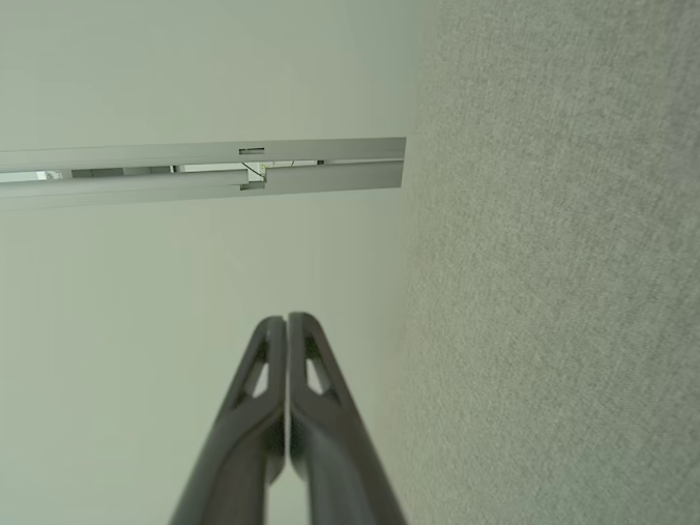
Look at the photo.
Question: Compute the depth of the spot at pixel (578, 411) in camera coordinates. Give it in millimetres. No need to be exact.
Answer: 209 mm

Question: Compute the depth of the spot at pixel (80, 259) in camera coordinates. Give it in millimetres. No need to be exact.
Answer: 733 mm

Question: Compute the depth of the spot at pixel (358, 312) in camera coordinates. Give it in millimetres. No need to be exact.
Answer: 875 mm

